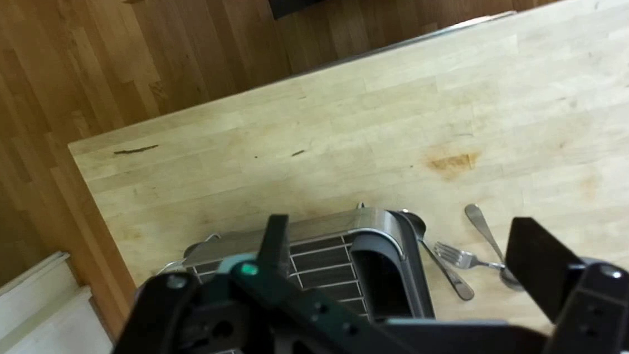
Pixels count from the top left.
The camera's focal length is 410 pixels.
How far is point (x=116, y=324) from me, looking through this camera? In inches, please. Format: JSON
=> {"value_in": 82.8}
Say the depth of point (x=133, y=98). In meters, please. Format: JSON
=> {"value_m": 1.663}
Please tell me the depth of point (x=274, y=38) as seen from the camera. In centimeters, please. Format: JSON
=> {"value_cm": 146.1}
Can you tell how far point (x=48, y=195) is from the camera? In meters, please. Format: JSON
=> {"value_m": 1.918}
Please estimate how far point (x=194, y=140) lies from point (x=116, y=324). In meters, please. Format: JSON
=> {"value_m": 1.879}
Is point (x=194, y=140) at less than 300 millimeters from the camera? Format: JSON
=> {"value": false}
